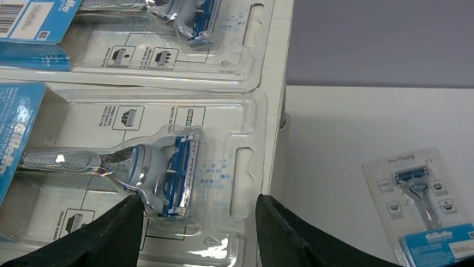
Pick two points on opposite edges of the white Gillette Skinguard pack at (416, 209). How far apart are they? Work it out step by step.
Physical span ≈ 10.1 cm
Edge pixels: (384, 223), (455, 194)
Span in pixels = √((455 − 384)² + (223 − 194)²) = 77 px
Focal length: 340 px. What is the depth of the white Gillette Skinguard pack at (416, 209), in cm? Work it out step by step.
Depth = focal length × physical span ÷ span in pixels = 340 × 10.1 ÷ 77 = 44.6 cm
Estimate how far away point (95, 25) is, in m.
0.220
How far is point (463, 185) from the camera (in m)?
0.459
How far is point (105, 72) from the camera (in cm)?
20.5
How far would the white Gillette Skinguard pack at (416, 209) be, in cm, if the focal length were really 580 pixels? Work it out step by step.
Depth = focal length × physical span ÷ span in pixels = 580 × 10.1 ÷ 77 = 76.1 cm
